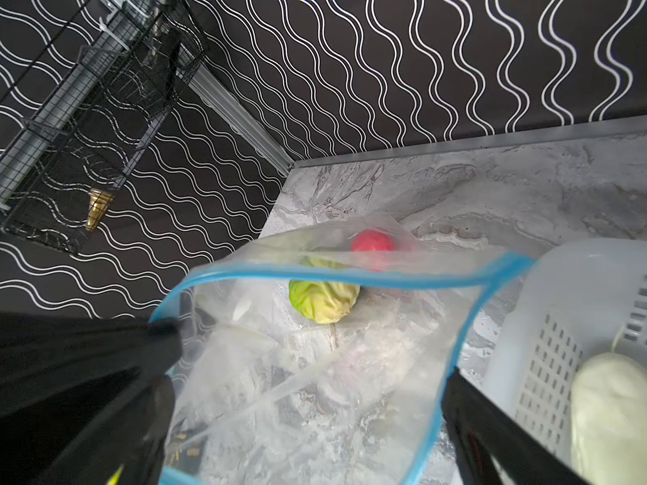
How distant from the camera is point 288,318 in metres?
0.45

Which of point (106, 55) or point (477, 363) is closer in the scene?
point (477, 363)

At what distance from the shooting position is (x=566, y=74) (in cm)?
30.7

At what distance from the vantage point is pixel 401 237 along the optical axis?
15.34 inches

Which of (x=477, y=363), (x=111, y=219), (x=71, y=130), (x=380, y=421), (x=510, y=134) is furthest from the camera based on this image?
(x=111, y=219)

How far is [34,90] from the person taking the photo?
376 mm

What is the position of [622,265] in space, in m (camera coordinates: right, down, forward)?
(0.181, 0.013, 0.175)

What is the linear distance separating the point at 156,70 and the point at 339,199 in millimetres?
343

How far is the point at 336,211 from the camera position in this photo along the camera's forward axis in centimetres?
49.9

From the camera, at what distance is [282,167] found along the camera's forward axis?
70.2 centimetres

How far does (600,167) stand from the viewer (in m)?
0.29

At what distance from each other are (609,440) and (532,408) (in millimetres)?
42

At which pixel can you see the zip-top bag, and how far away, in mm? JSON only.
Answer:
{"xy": [313, 369], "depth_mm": 384}

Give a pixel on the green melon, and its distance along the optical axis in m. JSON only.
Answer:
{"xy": [323, 300], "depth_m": 0.351}

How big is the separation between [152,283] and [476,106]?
62.7cm

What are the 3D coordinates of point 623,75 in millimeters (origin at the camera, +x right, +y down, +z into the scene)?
(304, -159, 289)

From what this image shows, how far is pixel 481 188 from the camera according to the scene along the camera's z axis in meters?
0.35

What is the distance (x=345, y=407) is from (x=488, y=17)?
0.44m

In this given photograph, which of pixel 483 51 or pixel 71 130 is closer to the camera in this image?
pixel 483 51
